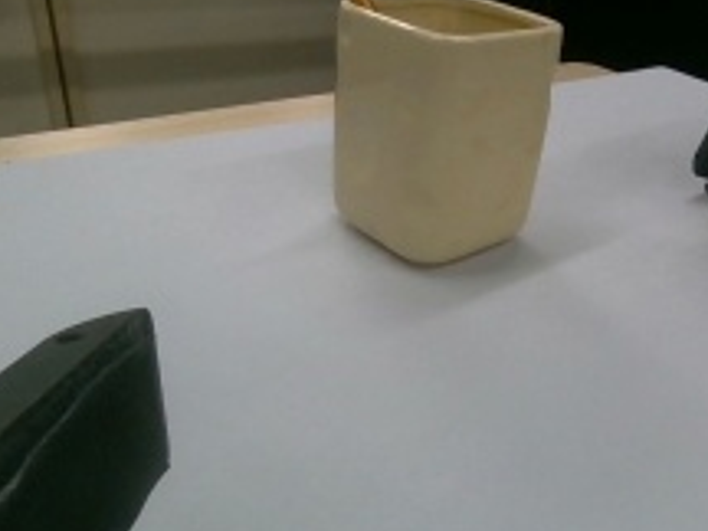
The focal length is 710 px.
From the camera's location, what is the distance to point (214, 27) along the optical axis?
1595mm

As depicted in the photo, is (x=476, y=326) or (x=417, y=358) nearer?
(x=417, y=358)

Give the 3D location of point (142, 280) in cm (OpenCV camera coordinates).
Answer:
(-9.2, 0.7, 32.5)

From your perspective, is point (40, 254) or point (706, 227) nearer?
point (40, 254)

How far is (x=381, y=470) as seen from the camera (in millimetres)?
232

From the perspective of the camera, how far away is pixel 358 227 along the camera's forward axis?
1.173ft

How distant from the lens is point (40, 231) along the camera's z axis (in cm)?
35.9

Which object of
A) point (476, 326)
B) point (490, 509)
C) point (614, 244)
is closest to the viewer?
point (490, 509)

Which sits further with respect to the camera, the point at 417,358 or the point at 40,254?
the point at 40,254

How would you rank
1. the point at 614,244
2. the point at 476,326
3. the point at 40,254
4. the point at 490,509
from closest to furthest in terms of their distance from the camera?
the point at 490,509
the point at 476,326
the point at 40,254
the point at 614,244

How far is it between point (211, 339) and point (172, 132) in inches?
10.82

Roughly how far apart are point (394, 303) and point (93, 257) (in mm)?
141

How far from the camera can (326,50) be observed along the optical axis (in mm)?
1788

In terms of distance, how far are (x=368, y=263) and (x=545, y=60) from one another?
0.12 meters

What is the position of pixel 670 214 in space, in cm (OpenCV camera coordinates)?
(18.9, -3.0, 40.8)

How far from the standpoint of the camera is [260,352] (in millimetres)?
284

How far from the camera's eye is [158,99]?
1.60 meters

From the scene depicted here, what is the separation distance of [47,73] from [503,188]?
4.319ft

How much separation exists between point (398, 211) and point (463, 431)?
0.12 meters

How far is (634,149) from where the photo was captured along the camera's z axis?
49.6 centimetres

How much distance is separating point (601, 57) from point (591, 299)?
4.207ft

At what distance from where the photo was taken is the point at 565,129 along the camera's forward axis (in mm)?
523

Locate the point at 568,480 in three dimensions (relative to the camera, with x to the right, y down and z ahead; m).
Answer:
(0.072, 0.072, 0.229)
